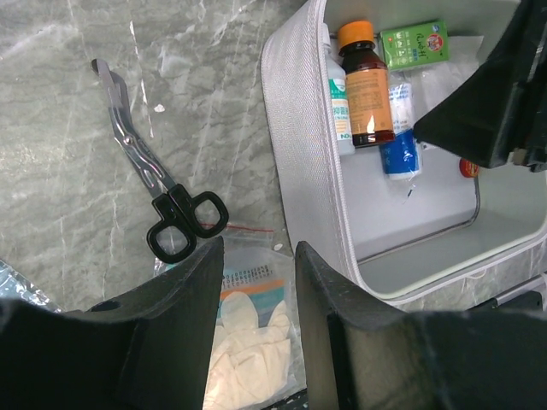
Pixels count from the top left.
Is the amber bottle at (x=367, y=87) further left than the gripper is?
no
Do you know how far the fingertips are from the green box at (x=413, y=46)?
10.1 in
sideways move needed to align with the white bottle at (x=337, y=74)?
right: 2.0 in
remaining TCP advance to the amber bottle at (x=367, y=87)?
6.2 in
